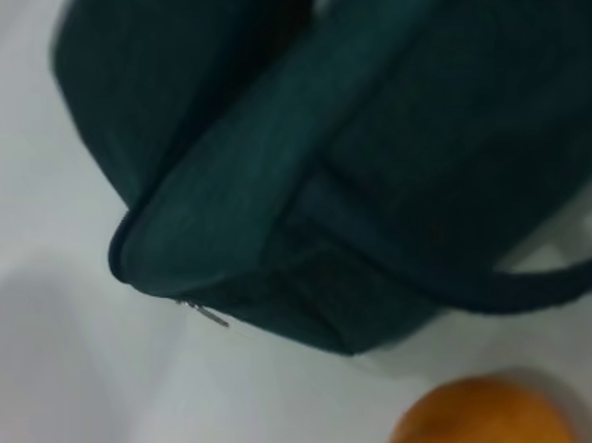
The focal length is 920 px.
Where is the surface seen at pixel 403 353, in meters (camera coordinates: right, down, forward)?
(0.047, 0.058, 0.402)

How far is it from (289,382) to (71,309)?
0.160 meters

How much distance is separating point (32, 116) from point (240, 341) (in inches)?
9.90

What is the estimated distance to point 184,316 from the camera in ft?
1.569

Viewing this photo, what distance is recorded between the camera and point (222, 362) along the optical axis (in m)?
0.453

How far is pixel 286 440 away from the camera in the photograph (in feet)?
1.364

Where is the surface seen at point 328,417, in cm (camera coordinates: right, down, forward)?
(1.4, 8.6, 40.9)

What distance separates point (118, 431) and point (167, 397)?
31mm

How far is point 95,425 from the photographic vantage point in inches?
18.91

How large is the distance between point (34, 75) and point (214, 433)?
1.010 ft

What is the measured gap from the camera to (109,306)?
20.23 inches

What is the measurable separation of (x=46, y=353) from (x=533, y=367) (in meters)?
0.277

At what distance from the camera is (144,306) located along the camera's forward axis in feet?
1.634

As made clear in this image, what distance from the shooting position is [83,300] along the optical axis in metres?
0.525

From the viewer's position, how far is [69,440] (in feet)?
1.592

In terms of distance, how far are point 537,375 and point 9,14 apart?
0.475 meters

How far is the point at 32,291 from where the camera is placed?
548 millimetres

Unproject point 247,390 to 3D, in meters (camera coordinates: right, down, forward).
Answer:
(-0.023, 0.079, 0.437)
